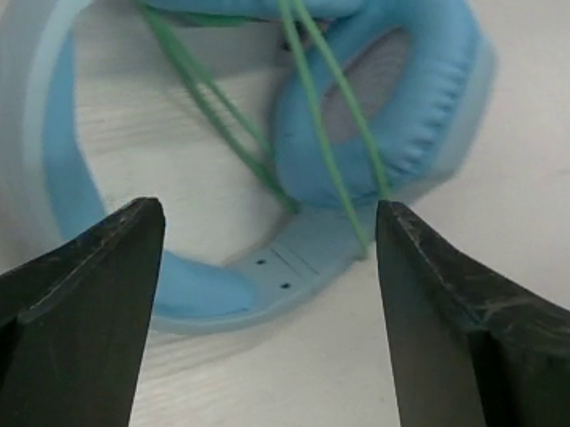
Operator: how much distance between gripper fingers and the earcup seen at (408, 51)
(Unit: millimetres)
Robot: roughly 130 millimetres
